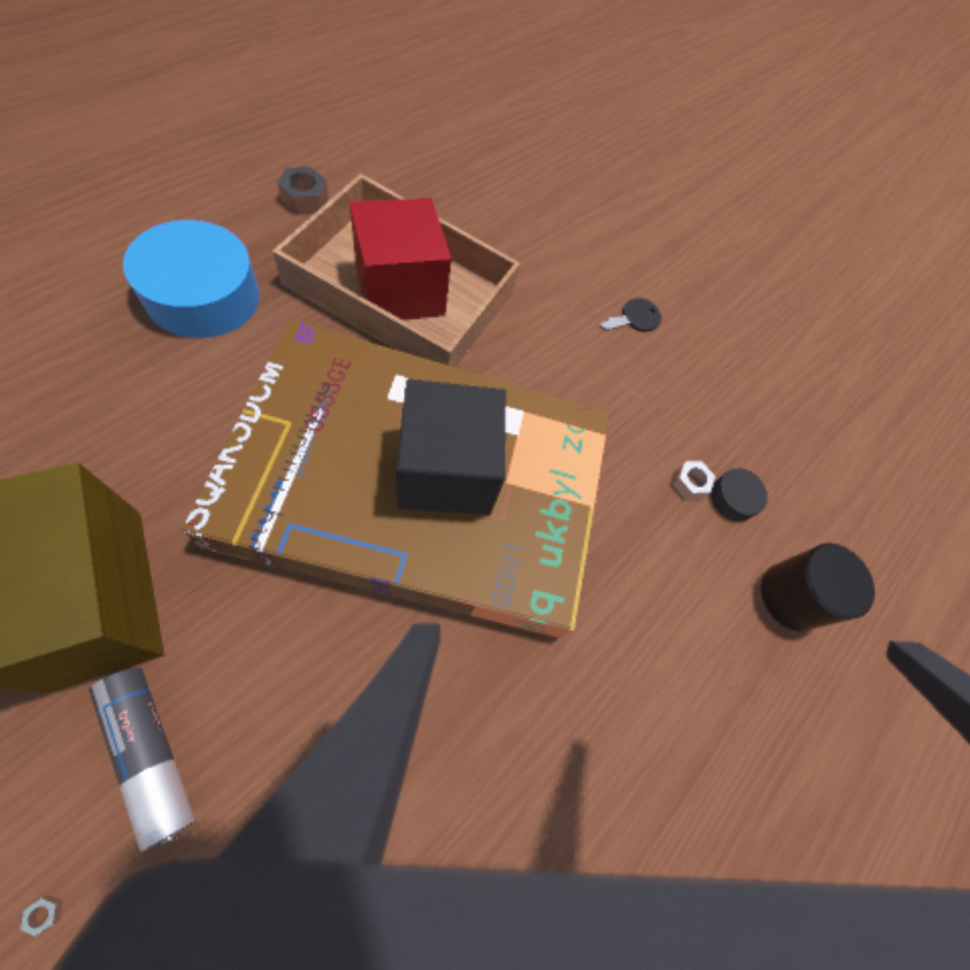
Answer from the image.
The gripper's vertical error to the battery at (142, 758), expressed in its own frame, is 8.7 cm down.
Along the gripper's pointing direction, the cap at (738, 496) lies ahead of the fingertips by 18.9 cm.
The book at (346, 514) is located 17.0 cm from the end effector's fingertips.
